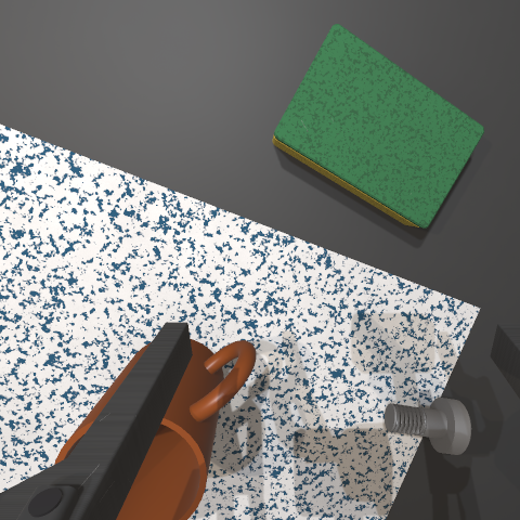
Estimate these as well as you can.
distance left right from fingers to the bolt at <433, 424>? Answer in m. I'd say 0.078 meters right.
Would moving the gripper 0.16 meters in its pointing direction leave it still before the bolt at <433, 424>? No
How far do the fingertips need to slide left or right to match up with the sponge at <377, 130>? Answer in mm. Best guess: 30 millimeters right.
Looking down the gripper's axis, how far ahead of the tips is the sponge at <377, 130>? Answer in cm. Around 13.9 centimeters forward.
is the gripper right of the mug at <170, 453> Yes
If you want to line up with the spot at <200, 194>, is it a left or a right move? That's left.
